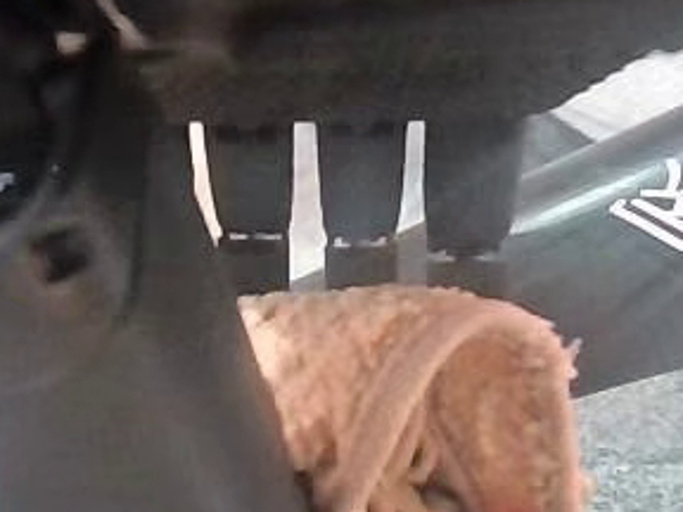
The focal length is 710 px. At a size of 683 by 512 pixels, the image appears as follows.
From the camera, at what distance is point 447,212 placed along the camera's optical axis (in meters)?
0.114

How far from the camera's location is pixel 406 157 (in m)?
0.113

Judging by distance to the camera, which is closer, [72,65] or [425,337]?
[72,65]

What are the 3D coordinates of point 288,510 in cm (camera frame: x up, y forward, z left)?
(-2.5, 6.9, 0.5)

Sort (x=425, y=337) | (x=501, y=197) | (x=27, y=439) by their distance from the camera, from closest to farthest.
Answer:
(x=27, y=439), (x=425, y=337), (x=501, y=197)

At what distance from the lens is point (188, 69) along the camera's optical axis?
0.200 feet

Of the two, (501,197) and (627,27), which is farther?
(501,197)

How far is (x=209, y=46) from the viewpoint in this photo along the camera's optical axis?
5.8cm

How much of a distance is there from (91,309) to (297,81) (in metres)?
0.028

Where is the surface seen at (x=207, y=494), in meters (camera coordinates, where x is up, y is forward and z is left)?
(-0.020, 0.057, 0.011)

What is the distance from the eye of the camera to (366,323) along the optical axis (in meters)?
0.087

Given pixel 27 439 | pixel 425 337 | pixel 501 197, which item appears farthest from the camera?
pixel 501 197

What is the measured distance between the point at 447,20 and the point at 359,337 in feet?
0.133

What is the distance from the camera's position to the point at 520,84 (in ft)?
0.223

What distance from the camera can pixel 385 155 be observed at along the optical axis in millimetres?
109

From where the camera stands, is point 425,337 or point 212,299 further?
point 425,337

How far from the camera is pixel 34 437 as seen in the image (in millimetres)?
50

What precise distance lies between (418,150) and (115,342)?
7.2 centimetres

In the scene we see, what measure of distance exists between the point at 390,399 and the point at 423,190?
0.047m

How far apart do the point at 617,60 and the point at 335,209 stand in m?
0.057

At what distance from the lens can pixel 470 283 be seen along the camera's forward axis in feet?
0.403

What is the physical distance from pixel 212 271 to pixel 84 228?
0.047 feet

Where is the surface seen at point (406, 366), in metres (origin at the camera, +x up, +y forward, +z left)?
(-0.013, 0.083, -0.007)
